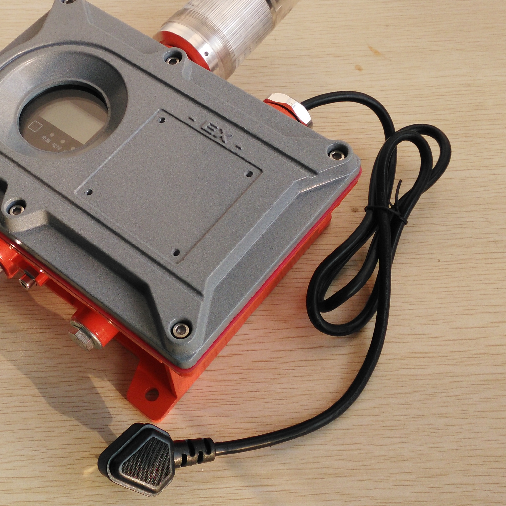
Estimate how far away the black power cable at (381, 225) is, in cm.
48.1
